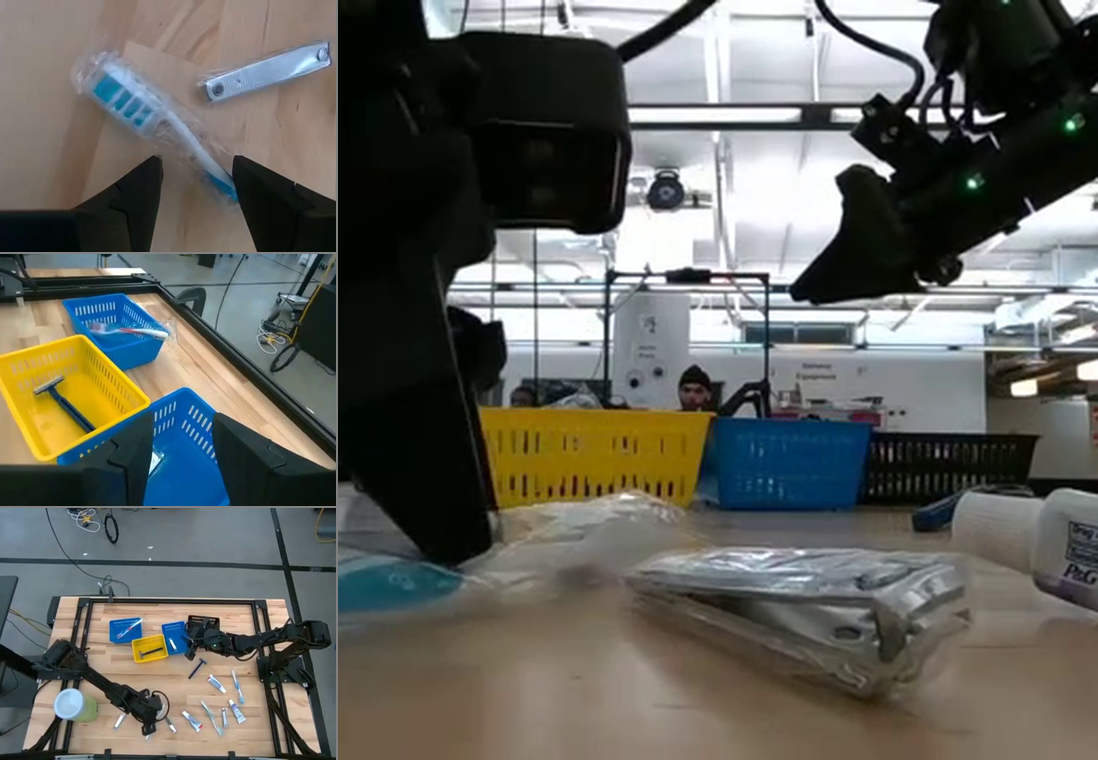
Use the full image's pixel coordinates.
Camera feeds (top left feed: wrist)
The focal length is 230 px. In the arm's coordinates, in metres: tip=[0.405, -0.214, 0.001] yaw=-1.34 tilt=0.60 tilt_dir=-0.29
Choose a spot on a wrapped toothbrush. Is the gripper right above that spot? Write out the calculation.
Wrapped toothbrush: at (154, 118)
Going straight down, the gripper lands at: (198, 167)
Offset right in the picture ≈ -0.023 m
Offset up in the picture ≈ 0.022 m
Picture right, in the arm's axes = (cos(yaw), sin(yaw)) = (cos(-1.34), sin(-1.34)) = (0.229, -0.973)
Picture up, in the arm's axes = (-sin(yaw), cos(yaw)) = (0.973, 0.229)
Move = offset right × picture right + offset up × picture up = -0.023 × (0.229, -0.973) + 0.022 × (0.973, 0.229) = (0.016, 0.027) m
New position = tip + move = (0.405, -0.214) + (0.016, 0.027) = (0.421, -0.187) m
Length of the move = √(0.016² + 0.027²) = 0.031 m
Lined up (within 0.02 m)? 0.031 ≥ 0.02, so no
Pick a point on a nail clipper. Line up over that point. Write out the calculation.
Nail clipper: at (267, 68)
Going straight down, the gripper lands at: (198, 167)
Offset right in the picture ≈ 0.038 m
Offset up in the picture ≈ 0.051 m
Picture right, in the arm's axes = (cos(yaw), sin(yaw)) = (cos(-1.34), sin(-1.34)) = (0.229, -0.973)
Picture up, in the arm's axes = (-sin(yaw), cos(yaw)) = (0.973, 0.229)
Move = offset right × picture right + offset up × picture up = 0.038 × (0.229, -0.973) + 0.051 × (0.973, 0.229) = (0.058, -0.025) m
New position = tip + move = (0.405, -0.214) + (0.058, -0.025) = (0.463, -0.239) m
Length of the move = √(0.058² + (-0.025)²) = 0.063 m
Already lined up (within 0.02 m)? 0.063 ≥ 0.02, so no
